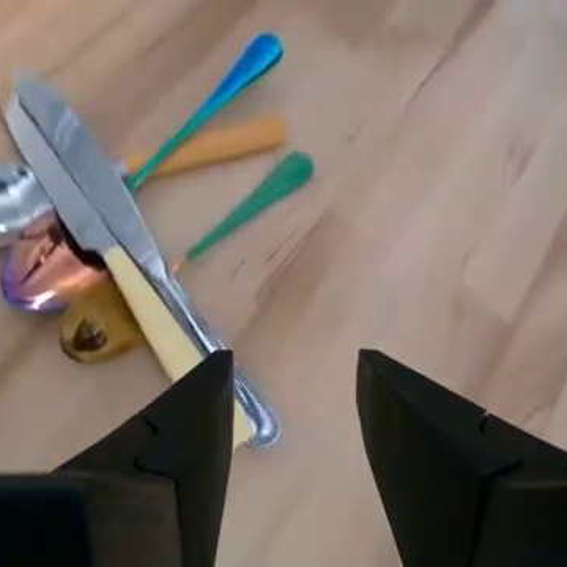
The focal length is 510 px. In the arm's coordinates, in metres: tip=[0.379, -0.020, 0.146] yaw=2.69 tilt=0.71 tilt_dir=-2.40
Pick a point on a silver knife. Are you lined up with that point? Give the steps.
Silver knife: pixel (84, 188)
Where the gripper would land if lowered straight down: (179, 417)
Error right in the image: about -0.054 m
Error up in the image: about 0.105 m
Image right, in the arm's axes = (cos(yaw), sin(yaw)) = (cos(2.69), sin(2.69)) = (-0.900, 0.436)
Image up, in the arm's axes = (-sin(yaw), cos(yaw)) = (-0.436, -0.900)
Move = error right * image right + error up * image up = -0.054 * (-0.900, 0.436) + 0.105 * (-0.436, -0.900) = (0.003, -0.118) m
New position = tip + move = (0.379, -0.020) + (0.003, -0.118) = (0.382, -0.138) m
Distance to move = sqrt(0.003^2 + (-0.118)^2) = 0.118 m
Lined up (within 0.02 m)? 0.118 >= 0.02, so no
